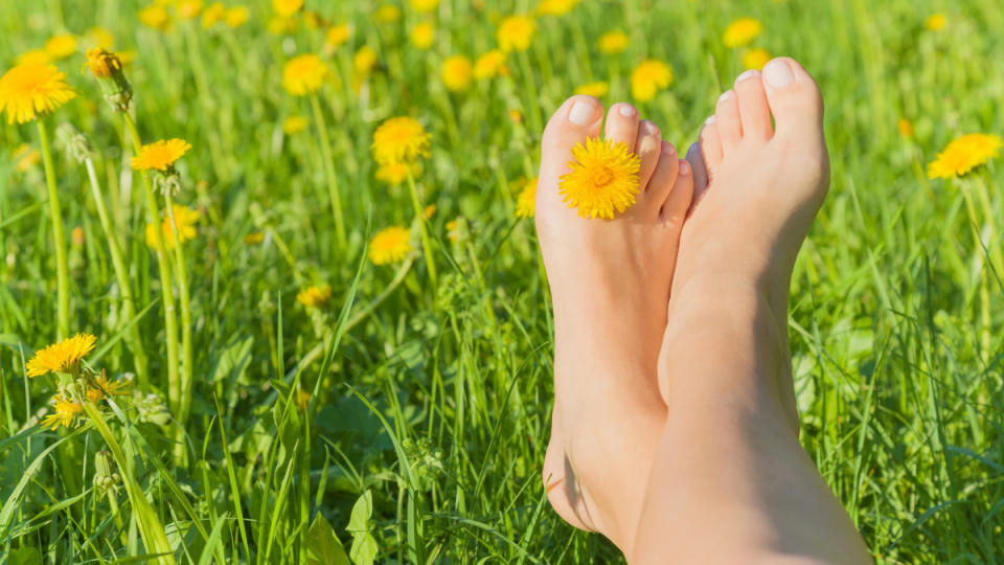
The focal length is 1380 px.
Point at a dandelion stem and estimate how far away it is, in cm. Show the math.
Location: (164, 275)
Edge pixels: (127, 112), (177, 411)
Size in pixels = √((177 − 127)² + (411 − 112)²) = 303 px
True size ≈ 15.3 cm
Distance from the camera = focal length × true size / size in pixels = 1380 × 15.3 / 303 = 69.7 cm
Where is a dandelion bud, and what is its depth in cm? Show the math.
Location: (110, 77)
Edge pixels: (95, 48), (127, 109)
Size in pixels = √((127 − 95)² + (109 − 48)²) = 69 px
True size ≈ 3.4 cm
Distance from the camera = focal length × true size / size in pixels = 1380 × 3.4 / 69 = 68.0 cm
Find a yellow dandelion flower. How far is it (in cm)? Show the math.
Location: (600, 179)
Edge pixels: (578, 215), (626, 143)
Size in pixels = √((626 − 578)² + (215 − 143)²) = 87 px
True size ≈ 4.6 cm
Distance from the camera = focal length × true size / size in pixels = 1380 × 4.6 / 87 = 73.0 cm
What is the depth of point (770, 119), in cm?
81.2
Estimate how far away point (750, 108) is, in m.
0.818
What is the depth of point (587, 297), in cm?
74.0
